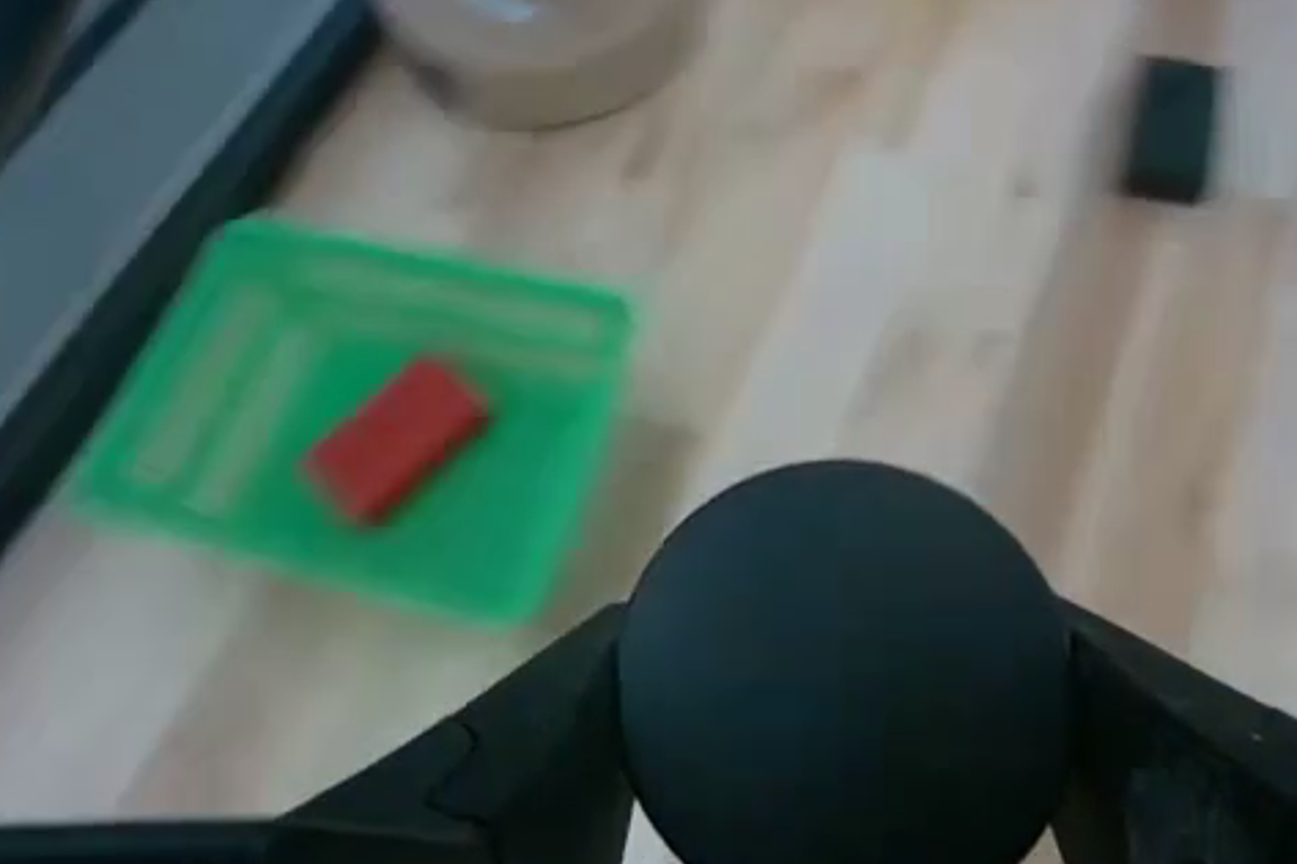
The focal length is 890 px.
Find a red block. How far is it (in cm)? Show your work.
Position in the image: (398, 434)
Edges: (333, 498), (462, 382)
Size in pixels = √((462 − 333)² + (498 − 382)²) = 173 px
Physical size ≈ 5.9 cm
Distance = focal length × physical size ÷ size in pixels = 890 × 5.9 ÷ 173 = 30.4 cm
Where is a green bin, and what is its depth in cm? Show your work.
Position in the image: (234, 421)
Edges: (140, 349), (598, 472)
Size in pixels = √((598 − 140)² + (472 − 349)²) = 474 px
Physical size ≈ 15.8 cm
Distance = focal length × physical size ÷ size in pixels = 890 × 15.8 ÷ 474 = 29.7 cm
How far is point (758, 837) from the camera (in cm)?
8.2
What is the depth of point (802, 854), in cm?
8.1
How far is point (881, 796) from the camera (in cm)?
8.2
